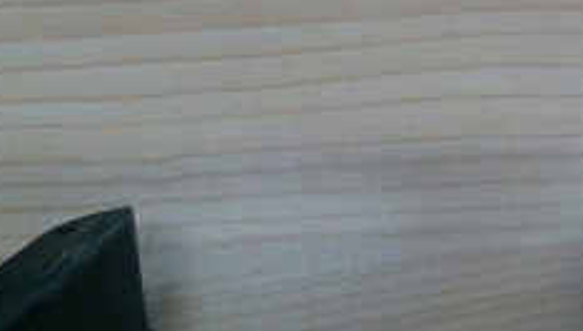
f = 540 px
(1) The point at (153,125) or the point at (95,302): which one is farther away from the camera? Tell me briefly.
Solution: I'd go with the point at (153,125).
(2) How much distance separates the camera from the point at (526,70)? Tell me briefly.
Solution: The point at (526,70) sits about 4.7 in away.
(3) Which lies at a shorter distance from the camera: the point at (290,140) or the point at (133,292)? Tell me briefly.
Solution: the point at (133,292)
(4) distance from camera to the point at (252,18)? Tell me briefly.
Solution: It's 5.3 in away.
(5) What distance separates the point at (449,265) from the camera? Tell me briefly.
Solution: About 3.9 in.
(6) Checking: how far is the point at (252,18) from the point at (526,70)? Tell me briefly.
Solution: It comes to 2.5 in.
